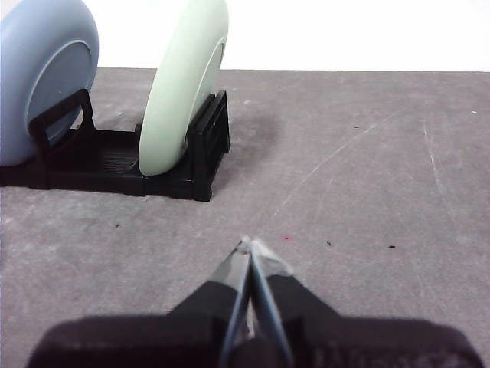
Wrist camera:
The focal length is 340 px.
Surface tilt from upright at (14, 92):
23°
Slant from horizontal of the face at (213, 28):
87°
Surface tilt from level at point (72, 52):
60°
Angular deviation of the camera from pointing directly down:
56°
